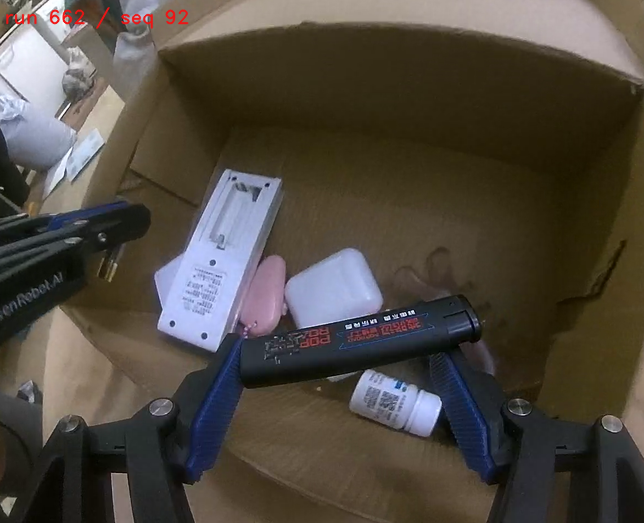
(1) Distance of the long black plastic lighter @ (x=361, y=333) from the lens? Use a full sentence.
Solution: The depth at the long black plastic lighter @ (x=361, y=333) is 10.7 cm.
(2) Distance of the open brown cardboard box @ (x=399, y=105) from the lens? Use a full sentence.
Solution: Relative to the camera, the open brown cardboard box @ (x=399, y=105) sits at a depth of 17.3 cm.
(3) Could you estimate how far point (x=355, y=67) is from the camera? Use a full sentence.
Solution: Judging by eye, point (x=355, y=67) is 15.0 cm from the camera.
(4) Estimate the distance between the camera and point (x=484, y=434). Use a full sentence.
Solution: The distance between the lens and point (x=484, y=434) is 6.5 cm.
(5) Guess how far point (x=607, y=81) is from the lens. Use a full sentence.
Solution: The depth at point (x=607, y=81) is 8.2 cm.
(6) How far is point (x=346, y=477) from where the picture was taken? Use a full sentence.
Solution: In this image, the depth of point (x=346, y=477) is roughly 11.1 cm.
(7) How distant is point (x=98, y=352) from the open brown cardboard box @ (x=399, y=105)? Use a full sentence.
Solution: The segment joining the open brown cardboard box @ (x=399, y=105) and point (x=98, y=352) has a length of 31.0 cm.
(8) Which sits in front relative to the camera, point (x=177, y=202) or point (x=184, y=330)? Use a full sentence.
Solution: Looking at point (x=177, y=202) and point (x=184, y=330), what sits nearer the lens is point (x=184, y=330).
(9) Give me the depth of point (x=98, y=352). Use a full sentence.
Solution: The z-distance from the camera to point (x=98, y=352) is 25.0 cm.
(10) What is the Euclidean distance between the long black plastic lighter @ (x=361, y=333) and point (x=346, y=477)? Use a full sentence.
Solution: A string stretched from the long black plastic lighter @ (x=361, y=333) to point (x=346, y=477) would measure 6.1 cm.
